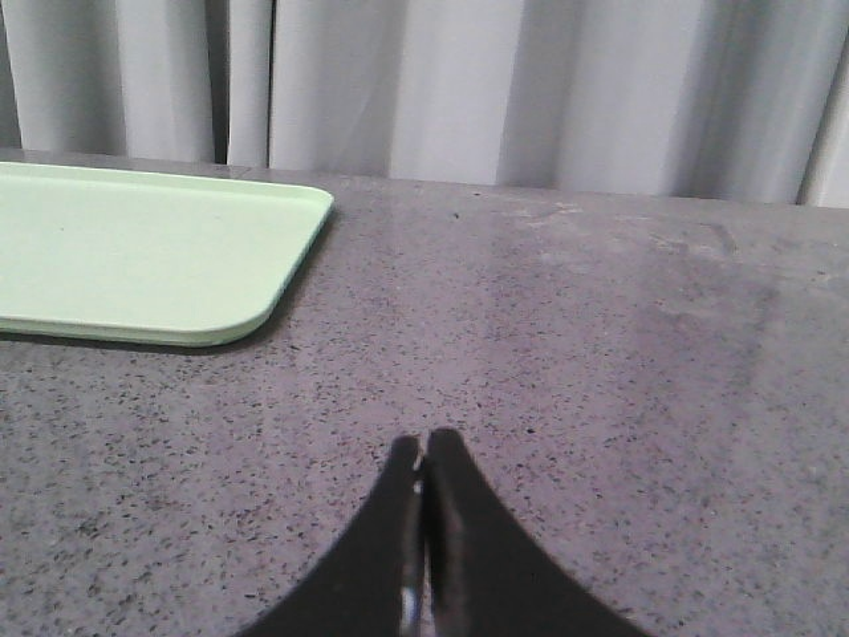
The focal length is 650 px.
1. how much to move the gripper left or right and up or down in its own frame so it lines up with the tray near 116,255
19.7 cm to the left, then 4.6 cm down
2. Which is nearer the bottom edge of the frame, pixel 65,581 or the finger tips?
pixel 65,581
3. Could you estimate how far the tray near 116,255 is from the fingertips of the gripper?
36.1 cm
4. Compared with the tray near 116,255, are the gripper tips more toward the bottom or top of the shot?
bottom
